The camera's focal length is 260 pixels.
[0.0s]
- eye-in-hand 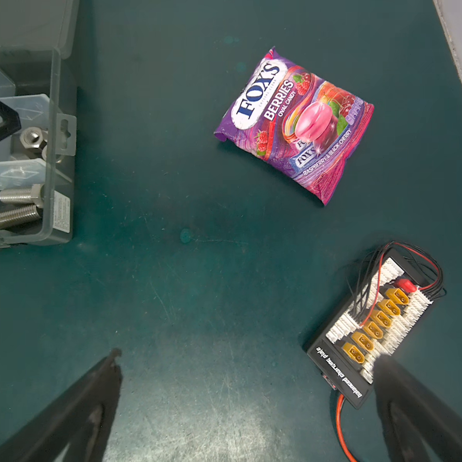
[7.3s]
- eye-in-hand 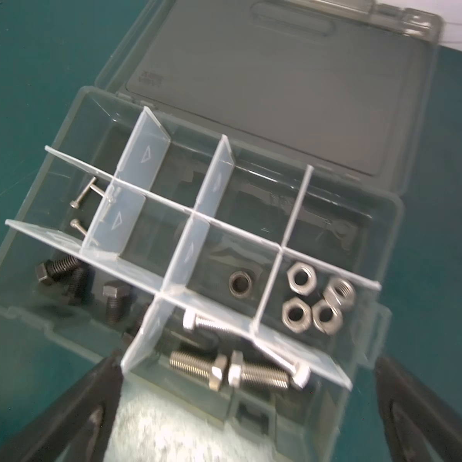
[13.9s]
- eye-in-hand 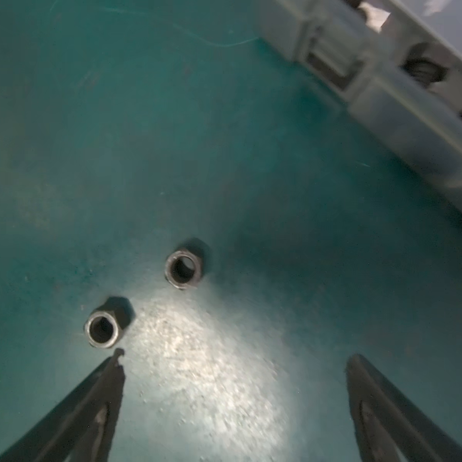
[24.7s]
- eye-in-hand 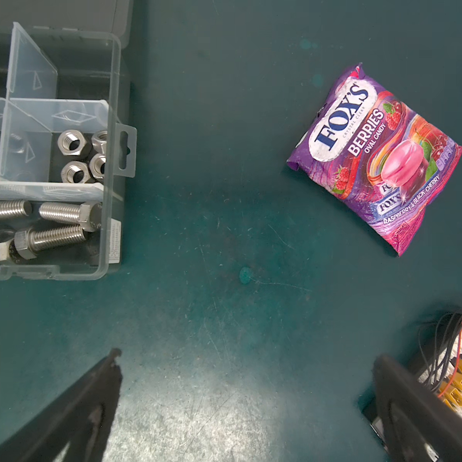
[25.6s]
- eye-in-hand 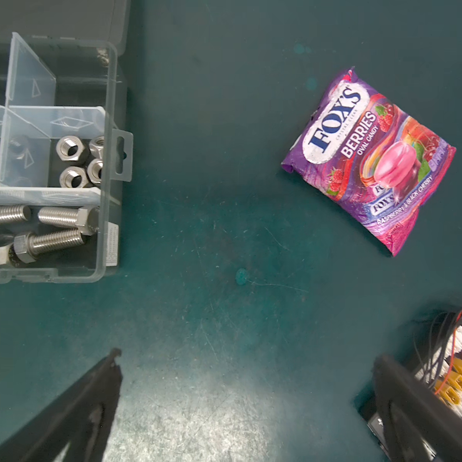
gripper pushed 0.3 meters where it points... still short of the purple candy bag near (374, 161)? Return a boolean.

False

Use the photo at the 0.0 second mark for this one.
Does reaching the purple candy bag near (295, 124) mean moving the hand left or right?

Right.

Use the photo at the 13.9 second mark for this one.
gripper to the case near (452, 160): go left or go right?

Right.

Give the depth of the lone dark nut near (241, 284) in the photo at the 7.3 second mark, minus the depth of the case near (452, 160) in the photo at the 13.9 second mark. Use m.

0.117 meters.

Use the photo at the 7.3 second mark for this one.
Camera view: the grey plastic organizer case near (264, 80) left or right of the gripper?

Right.

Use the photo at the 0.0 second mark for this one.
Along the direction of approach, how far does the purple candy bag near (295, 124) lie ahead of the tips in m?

0.242 meters.

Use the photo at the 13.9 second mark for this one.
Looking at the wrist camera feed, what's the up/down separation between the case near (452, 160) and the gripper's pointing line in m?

0.056 meters up.

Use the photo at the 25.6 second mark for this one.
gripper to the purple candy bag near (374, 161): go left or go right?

Right.

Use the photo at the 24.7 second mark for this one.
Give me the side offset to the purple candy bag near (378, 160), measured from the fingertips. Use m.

0.130 meters to the right.

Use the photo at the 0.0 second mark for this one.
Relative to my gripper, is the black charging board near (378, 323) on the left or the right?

Right.

